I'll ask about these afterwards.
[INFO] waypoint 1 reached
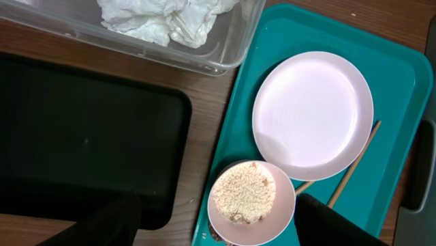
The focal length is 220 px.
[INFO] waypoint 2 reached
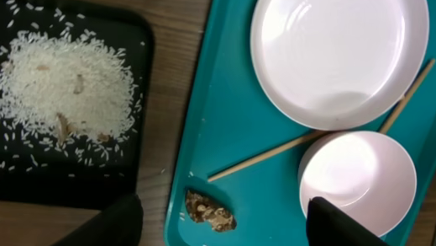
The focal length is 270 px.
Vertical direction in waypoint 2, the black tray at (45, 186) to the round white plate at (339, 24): up.
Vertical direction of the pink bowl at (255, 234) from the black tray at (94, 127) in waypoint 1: down
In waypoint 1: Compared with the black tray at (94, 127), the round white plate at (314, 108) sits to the right in the photo.
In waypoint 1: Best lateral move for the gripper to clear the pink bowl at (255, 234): left.
